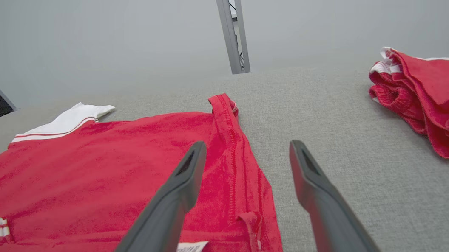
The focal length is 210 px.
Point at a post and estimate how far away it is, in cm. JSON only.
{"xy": [228, 14], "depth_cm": 66.6}
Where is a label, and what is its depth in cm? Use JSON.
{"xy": [191, 250], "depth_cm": 14.2}
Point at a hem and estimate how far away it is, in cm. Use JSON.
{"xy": [232, 149], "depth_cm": 22.4}
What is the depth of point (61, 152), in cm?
28.9
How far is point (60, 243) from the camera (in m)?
0.179
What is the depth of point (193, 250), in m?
0.141
